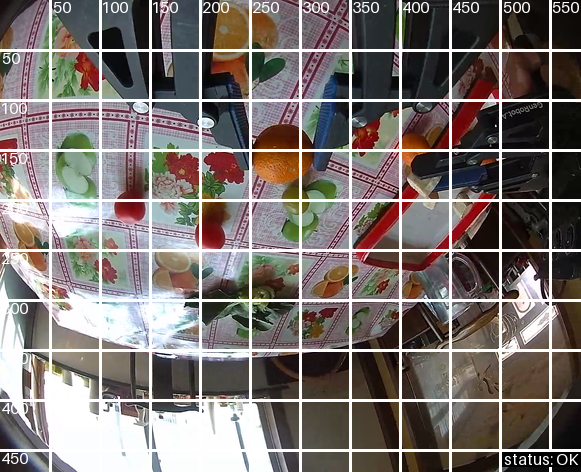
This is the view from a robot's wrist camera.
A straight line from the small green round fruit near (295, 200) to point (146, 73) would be one hundred sixty-six millimetres long.
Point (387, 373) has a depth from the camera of one thousand two hundred ninety-three millimetres.
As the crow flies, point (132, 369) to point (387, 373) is one thousand seven hundred forty-three millimetres.
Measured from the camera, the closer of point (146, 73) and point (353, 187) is point (146, 73).
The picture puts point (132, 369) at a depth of eight hundred thirty-two millimetres.
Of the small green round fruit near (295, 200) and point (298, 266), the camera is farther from point (298, 266).
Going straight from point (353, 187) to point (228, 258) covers one hundred seventy millimetres.
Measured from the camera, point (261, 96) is one hundred fifty-one millimetres away.
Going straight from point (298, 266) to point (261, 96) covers two hundred twenty-eight millimetres.
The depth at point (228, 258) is two hundred sixty-nine millimetres.
